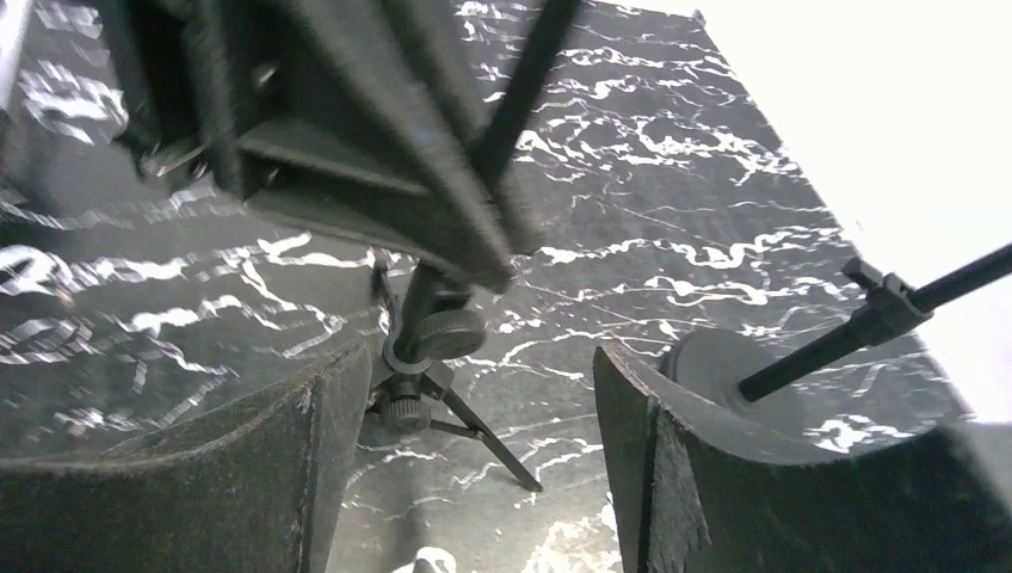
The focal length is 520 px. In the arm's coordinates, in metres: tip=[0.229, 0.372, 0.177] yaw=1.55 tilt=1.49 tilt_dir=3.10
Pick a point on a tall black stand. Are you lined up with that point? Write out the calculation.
Tall black stand: at (437, 328)
Where the gripper would land, going straight down: (394, 492)
Error right in the image ≈ -0.012 m, after correcting for the viewing angle (in raw pixels, the point is right of the landing spot)
Error up in the image ≈ 0.010 m
Image right, in the arm's axes = (cos(yaw), sin(yaw)) = (cos(1.55), sin(1.55)) = (0.021, 1.000)
Image up, in the arm's axes = (-sin(yaw), cos(yaw)) = (-1.000, 0.021)
Move = error right × image right + error up × image up = -0.012 × (0.021, 1.000) + 0.010 × (-1.000, 0.021) = (-0.010, -0.012) m
Target = tip + move = (0.229, 0.372) + (-0.010, -0.012) = (0.219, 0.360) m
Distance to move = √((-0.010)² + (-0.012)²) = 0.016 m
Lined up (within 0.02 m)? 0.016 < 0.02, so yes
